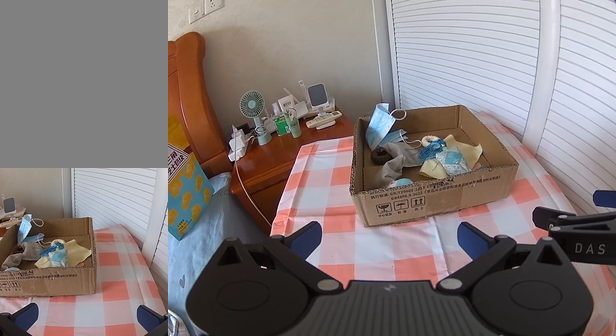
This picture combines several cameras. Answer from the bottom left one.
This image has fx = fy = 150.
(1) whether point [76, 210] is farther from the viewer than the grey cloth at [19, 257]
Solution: yes
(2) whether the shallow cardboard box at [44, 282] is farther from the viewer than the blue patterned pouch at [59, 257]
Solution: no
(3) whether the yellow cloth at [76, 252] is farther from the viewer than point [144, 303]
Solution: yes
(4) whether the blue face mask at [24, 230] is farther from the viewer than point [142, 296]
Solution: yes
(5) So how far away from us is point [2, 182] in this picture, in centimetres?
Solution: about 80.6 cm
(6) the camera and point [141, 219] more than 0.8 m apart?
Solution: no
